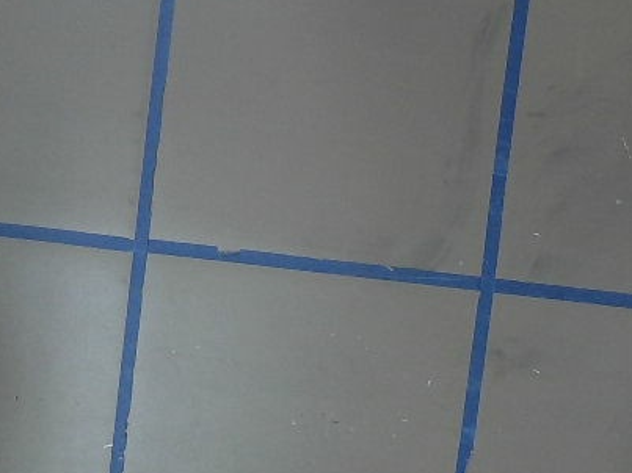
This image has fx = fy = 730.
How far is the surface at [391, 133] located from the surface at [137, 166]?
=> I get 7.0 inches.
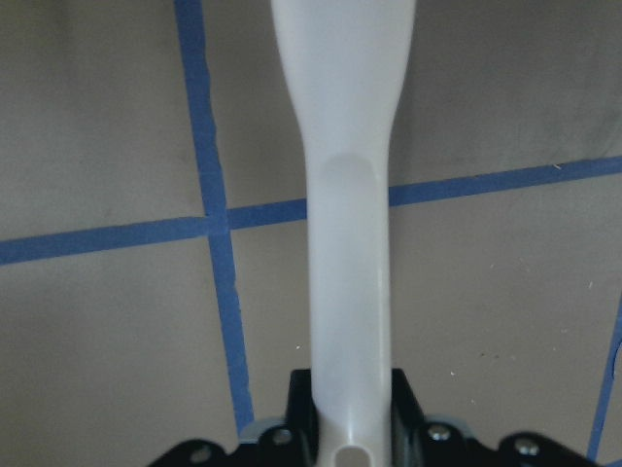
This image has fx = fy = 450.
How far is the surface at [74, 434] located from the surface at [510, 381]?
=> I get 9.7 inches.
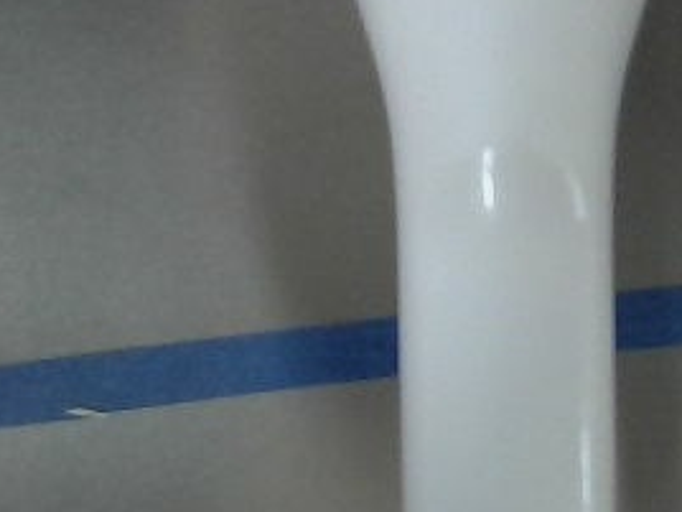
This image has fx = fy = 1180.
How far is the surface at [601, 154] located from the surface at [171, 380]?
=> I get 3.4 inches.
